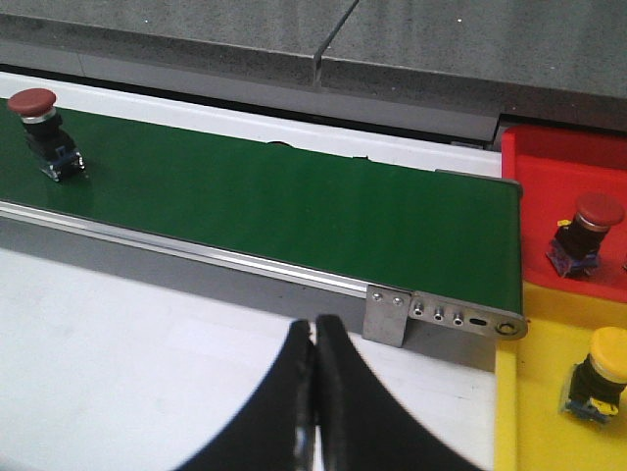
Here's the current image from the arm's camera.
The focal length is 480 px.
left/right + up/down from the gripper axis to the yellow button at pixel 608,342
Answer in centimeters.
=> 18.7 right and 10.9 down
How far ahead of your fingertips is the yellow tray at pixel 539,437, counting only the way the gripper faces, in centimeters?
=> 17.1
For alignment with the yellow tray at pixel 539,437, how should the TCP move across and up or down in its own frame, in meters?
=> 0.156 right and 0.188 down
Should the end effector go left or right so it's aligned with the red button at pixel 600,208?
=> right
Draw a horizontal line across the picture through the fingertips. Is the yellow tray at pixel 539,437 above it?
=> no
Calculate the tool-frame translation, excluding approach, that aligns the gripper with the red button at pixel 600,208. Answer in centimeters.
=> 23.4 right and 5.8 down
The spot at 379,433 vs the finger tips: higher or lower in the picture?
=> lower
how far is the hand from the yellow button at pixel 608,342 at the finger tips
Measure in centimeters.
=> 27.4
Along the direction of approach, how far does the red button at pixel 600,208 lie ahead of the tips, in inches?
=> 11.2
